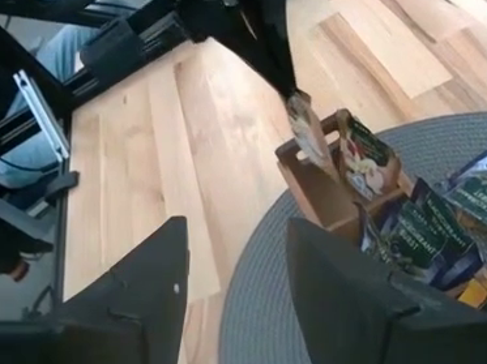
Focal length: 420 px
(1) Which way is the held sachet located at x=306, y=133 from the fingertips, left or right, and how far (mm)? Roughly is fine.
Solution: right: 60 millimetres
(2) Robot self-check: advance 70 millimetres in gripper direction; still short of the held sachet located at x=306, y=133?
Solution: yes
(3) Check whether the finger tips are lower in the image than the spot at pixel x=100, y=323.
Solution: no
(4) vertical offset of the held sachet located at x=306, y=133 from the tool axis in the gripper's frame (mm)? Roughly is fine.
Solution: down: 25 millimetres
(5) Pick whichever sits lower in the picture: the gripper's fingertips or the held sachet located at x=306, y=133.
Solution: the gripper's fingertips
